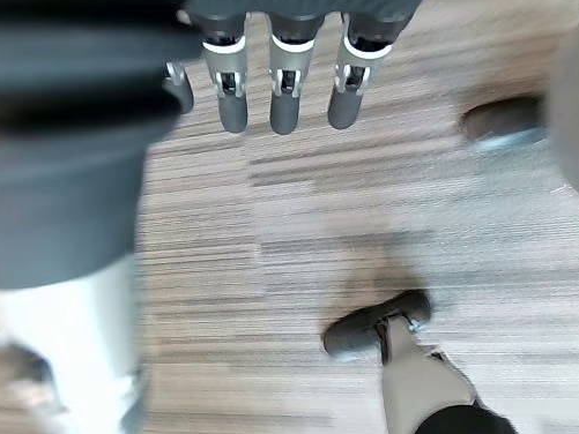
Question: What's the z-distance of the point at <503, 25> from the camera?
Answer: around 0.508 metres

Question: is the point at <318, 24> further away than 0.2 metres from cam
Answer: nope

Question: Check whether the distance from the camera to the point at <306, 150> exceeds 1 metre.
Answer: nope

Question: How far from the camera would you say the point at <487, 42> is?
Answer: around 0.516 metres

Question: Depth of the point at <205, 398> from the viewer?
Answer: around 0.701 metres

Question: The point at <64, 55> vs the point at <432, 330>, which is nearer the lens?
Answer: the point at <64, 55>

